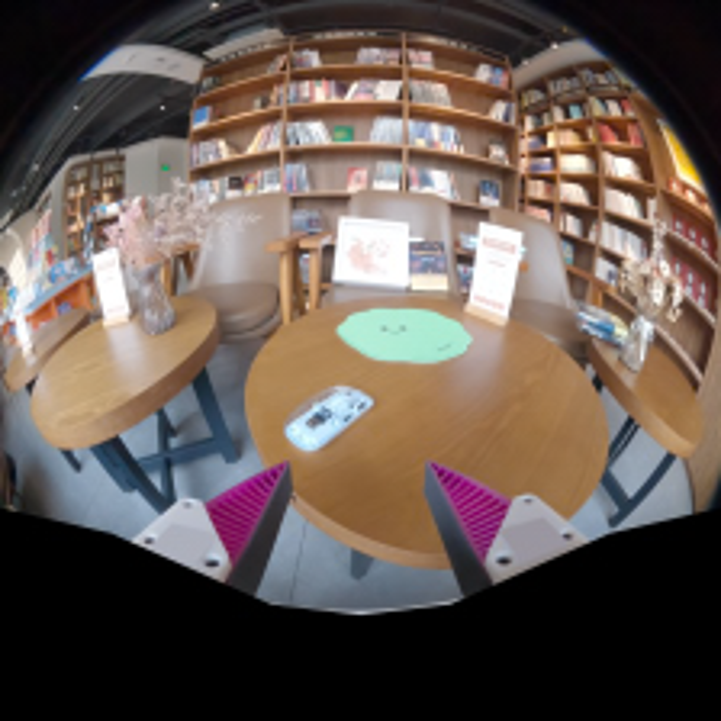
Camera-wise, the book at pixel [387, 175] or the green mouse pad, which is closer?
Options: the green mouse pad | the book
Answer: the green mouse pad
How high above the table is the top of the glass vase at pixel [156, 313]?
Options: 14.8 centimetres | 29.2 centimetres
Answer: 14.8 centimetres
